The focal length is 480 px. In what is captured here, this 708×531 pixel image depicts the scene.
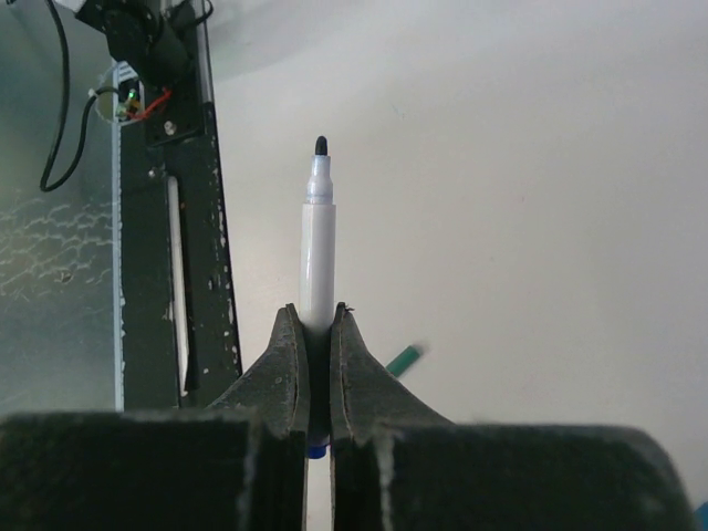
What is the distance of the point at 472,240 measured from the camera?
16.74 inches

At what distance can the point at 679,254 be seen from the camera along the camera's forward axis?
38.8cm

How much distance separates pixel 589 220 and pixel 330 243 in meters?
0.35

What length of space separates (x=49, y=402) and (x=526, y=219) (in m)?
0.49

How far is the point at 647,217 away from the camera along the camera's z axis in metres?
0.40

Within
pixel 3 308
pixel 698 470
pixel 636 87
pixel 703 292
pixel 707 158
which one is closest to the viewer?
pixel 698 470

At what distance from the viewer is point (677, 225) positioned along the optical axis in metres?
0.40

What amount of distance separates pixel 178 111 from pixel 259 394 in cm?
52.4

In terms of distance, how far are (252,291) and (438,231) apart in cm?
18.3

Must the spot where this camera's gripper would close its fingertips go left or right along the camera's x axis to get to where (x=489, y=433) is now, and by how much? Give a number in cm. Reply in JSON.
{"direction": "right", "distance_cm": 2.0}

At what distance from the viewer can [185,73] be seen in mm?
540

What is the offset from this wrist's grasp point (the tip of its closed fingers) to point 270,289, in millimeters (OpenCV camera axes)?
(-70, 6, 302)

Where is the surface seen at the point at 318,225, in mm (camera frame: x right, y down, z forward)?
(-9, -10, 121)

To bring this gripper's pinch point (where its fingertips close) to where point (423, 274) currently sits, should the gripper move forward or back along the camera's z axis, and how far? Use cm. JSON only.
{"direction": "forward", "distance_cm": 27.6}

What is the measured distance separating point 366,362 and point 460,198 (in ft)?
1.18

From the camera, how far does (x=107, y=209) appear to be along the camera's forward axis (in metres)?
0.52

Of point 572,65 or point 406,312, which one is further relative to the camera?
point 572,65

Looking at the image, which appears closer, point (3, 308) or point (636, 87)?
point (636, 87)

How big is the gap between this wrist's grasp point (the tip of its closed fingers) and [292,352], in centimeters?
4.3

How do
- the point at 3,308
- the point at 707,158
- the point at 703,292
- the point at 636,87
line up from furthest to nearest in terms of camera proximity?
the point at 3,308, the point at 636,87, the point at 707,158, the point at 703,292

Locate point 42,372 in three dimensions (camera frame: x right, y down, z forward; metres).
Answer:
(-0.321, 0.110, 0.470)

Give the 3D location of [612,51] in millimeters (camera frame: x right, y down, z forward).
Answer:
(240, -199, 454)

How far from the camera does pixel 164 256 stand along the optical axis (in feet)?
1.58

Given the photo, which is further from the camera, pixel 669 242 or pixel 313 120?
pixel 313 120

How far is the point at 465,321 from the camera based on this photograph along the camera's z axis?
40.6 cm

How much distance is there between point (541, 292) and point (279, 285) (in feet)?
0.76

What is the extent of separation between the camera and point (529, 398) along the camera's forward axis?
14.85 inches
